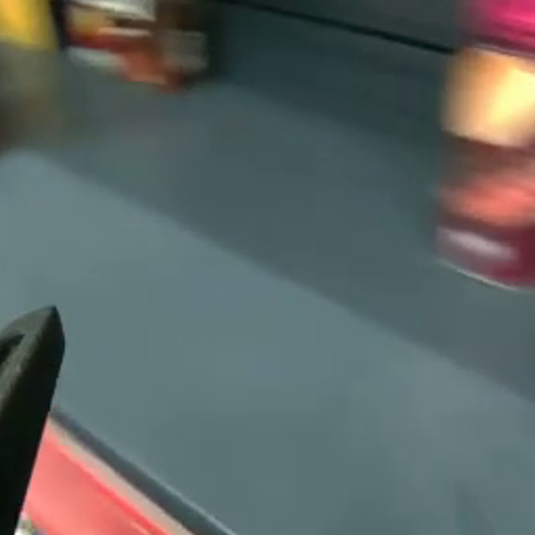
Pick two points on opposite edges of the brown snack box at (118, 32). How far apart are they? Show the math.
Actual size ≈ 10.3 cm
Endpoints: (67, 32), (205, 32)
Size in pixels = 205 - 67 = 138 px
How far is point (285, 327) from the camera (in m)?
0.31
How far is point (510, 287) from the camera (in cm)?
33.2
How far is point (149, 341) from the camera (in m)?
0.30
